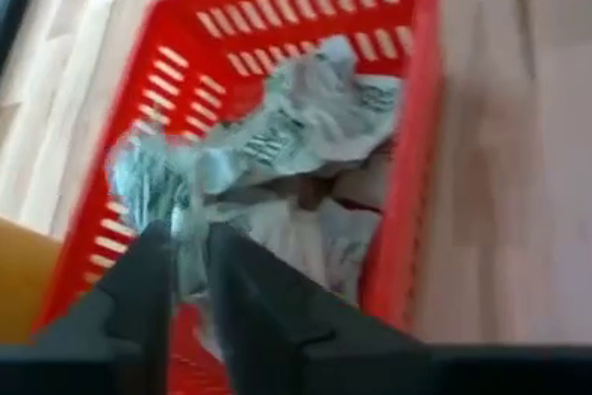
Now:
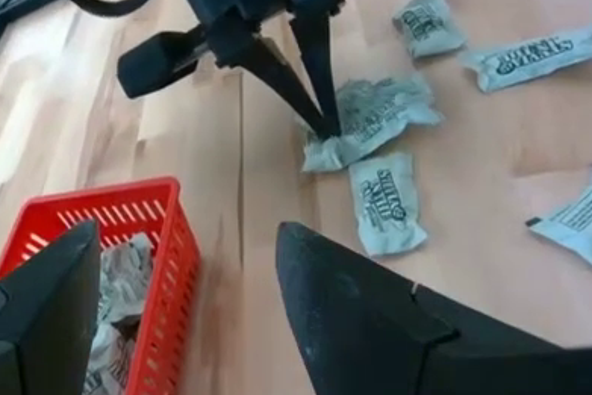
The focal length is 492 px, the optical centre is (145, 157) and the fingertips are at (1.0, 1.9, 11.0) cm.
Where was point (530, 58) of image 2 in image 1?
out of view
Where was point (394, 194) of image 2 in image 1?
out of view
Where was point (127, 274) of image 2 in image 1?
[322, 100]
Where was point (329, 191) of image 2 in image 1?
out of view
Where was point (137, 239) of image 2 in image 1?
[330, 48]
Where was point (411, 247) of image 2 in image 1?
out of view
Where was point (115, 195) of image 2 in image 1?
out of view
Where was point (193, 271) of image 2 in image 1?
[438, 95]
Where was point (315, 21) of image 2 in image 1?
out of view
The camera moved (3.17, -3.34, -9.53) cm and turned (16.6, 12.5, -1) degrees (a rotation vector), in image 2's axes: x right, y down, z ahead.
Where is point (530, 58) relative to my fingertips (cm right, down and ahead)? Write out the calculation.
Same point in image 1: out of view, so can't triangulate
Depth ≈ 24.6 cm
Right of the camera ≈ 19.5 cm
Down from the camera ≈ -5.0 cm
From the fingertips = (right, down, depth) − fingertips = (19.5, -5.0, 24.6) − (1.0, 1.9, 11.0) = (18.5, -6.9, 13.6) cm
Between the fingers? no
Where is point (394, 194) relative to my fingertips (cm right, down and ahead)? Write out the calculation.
Same point in image 1: out of view, so can't triangulate
Depth ≈ 24.1 cm
Right of the camera = (x − centre x) × depth ÷ focal length = (394 − 145) × 24.1 ÷ 492 = 12.2 cm
Down from the camera = (y − centre y) × depth ÷ focal length = (194 − 157) × 24.1 ÷ 492 = 1.8 cm
From the fingertips = (right, down, depth) − fingertips = (12.2, 1.8, 24.1) − (1.0, 1.9, 11.0) = (11.2, -0.1, 13.1) cm
Between the fingers? no
